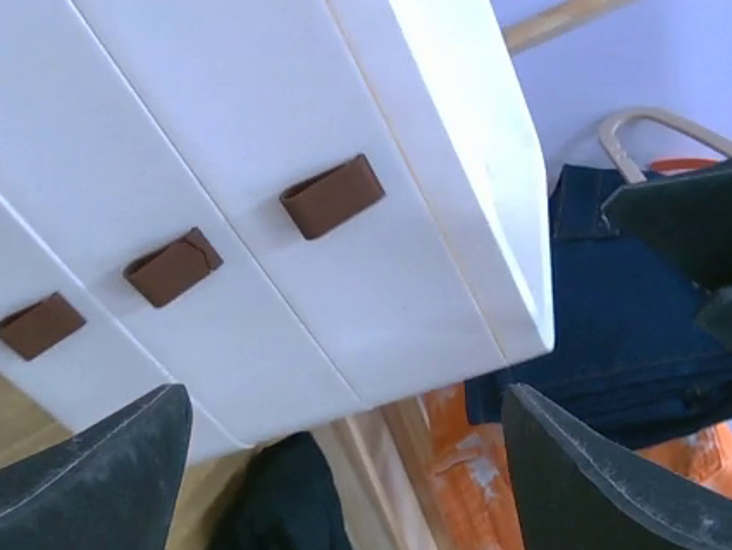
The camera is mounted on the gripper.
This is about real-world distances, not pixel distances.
- the spot at (x=192, y=300) → the spot at (x=92, y=156) length: 7.7 cm
- depth of the spot at (x=192, y=300): 30.9 cm
- the spot at (x=359, y=285) camera range: 30.3 cm
- camera proximity the spot at (x=717, y=28) vs the spot at (x=457, y=45): The spot at (x=457, y=45)
